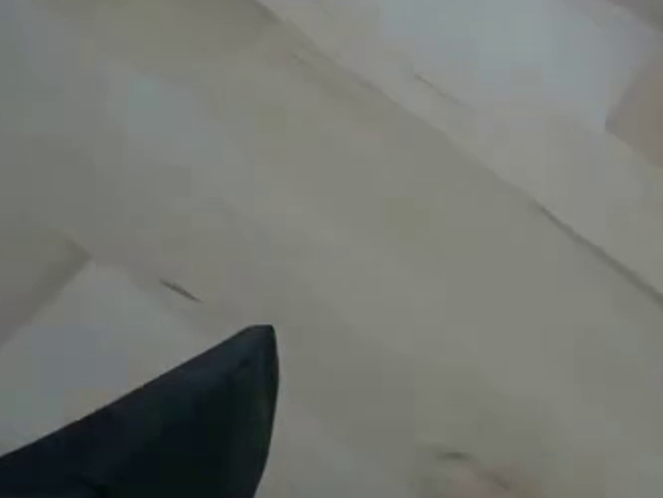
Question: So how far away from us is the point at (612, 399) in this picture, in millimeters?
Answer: It's roughly 168 mm from the lens.

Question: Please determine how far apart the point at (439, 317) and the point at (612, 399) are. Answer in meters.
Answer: It's about 0.053 m.

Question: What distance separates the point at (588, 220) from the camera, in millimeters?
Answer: About 193 mm from the camera.

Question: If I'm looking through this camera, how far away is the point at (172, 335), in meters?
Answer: The point at (172, 335) sits about 0.156 m away.

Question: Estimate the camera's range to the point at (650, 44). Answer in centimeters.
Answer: About 23.8 cm from the camera.

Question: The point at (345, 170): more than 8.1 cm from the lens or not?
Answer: yes

